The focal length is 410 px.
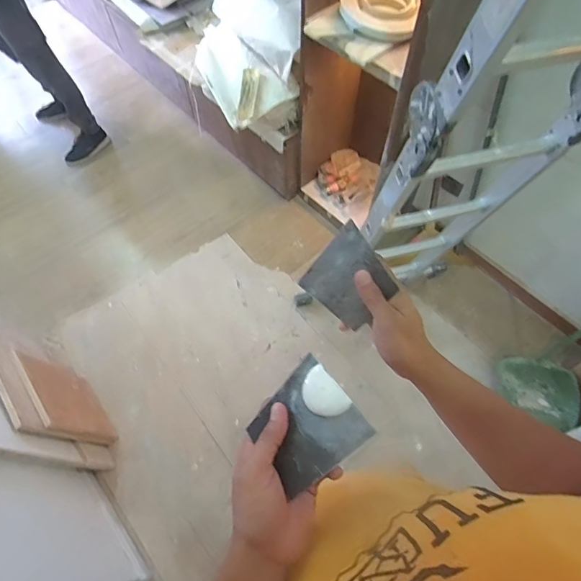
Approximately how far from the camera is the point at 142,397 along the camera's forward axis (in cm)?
154.2

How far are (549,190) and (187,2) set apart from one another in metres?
2.028

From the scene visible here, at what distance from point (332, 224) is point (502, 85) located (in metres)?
0.882

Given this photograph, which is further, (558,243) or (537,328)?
(537,328)

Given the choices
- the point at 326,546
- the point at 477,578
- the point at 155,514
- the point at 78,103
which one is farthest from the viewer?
the point at 78,103

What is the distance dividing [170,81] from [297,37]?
0.985 metres

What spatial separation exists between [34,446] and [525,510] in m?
1.193

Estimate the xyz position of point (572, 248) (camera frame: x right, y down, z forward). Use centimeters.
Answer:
(97.1, -14.4, 140.2)

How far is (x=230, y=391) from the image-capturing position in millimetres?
1574

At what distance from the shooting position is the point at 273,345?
5.391 ft

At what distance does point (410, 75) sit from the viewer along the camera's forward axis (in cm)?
114.4

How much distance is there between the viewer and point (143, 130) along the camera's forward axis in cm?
227.4

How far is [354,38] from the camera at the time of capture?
1.225 m

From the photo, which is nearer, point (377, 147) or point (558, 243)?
point (558, 243)

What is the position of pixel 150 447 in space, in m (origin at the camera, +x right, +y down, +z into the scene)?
(-0.496, 0.557, 1.455)

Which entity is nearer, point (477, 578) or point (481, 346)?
point (477, 578)

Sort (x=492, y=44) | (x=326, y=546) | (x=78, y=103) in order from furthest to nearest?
(x=78, y=103) → (x=492, y=44) → (x=326, y=546)

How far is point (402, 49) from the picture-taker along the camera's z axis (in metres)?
1.177

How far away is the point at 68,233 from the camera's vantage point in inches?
86.62

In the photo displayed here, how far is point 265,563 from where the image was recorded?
34.3 cm

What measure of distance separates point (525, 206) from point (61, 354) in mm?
1853

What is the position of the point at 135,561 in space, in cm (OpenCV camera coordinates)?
(-48.7, 85.0, 129.3)

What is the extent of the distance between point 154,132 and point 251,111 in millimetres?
845
